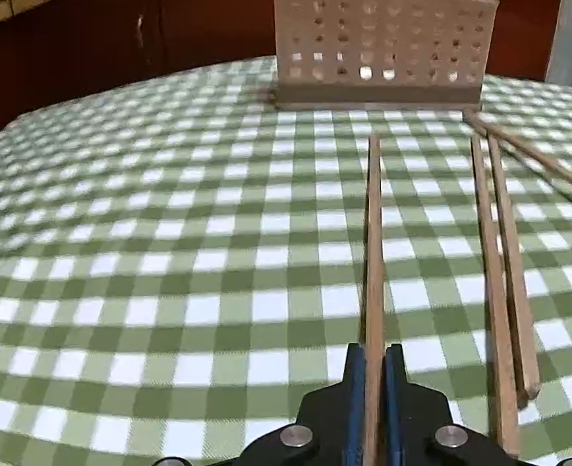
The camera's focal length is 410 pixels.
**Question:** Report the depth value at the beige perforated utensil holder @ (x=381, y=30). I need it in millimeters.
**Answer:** Roughly 283 mm.

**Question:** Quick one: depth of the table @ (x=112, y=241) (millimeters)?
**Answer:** Roughly 209 mm.

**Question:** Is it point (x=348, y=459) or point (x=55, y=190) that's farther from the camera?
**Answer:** Point (x=55, y=190).

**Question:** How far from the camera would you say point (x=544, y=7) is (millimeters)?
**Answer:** Roughly 549 mm.

